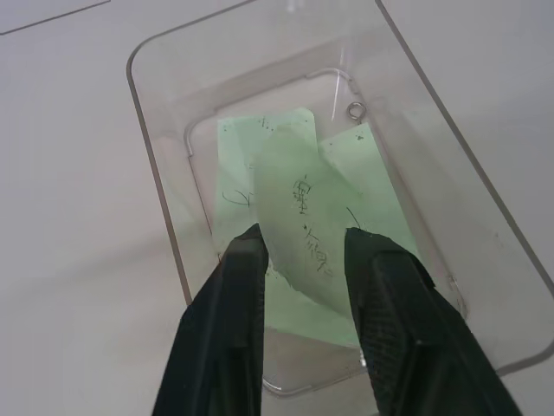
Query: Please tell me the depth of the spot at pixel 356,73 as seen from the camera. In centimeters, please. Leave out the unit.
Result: 24
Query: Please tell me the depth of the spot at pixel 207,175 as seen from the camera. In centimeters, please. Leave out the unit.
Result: 22
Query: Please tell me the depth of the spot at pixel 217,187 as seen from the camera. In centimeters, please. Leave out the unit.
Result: 22
